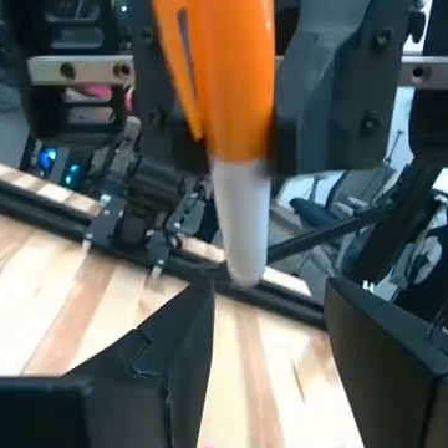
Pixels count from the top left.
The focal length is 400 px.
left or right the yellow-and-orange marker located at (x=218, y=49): left
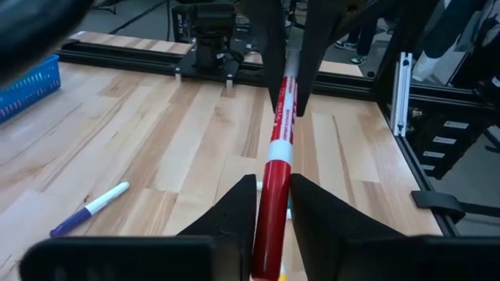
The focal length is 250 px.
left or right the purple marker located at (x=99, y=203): left
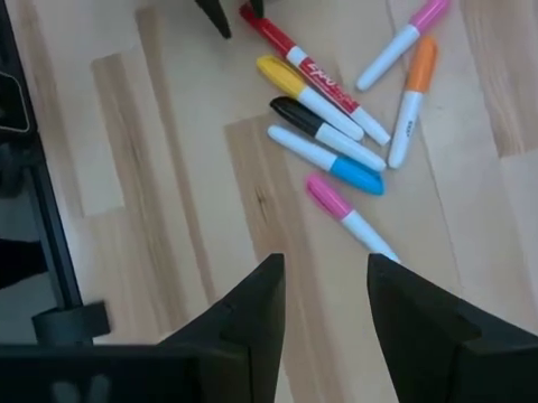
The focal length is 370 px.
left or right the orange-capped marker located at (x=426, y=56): right
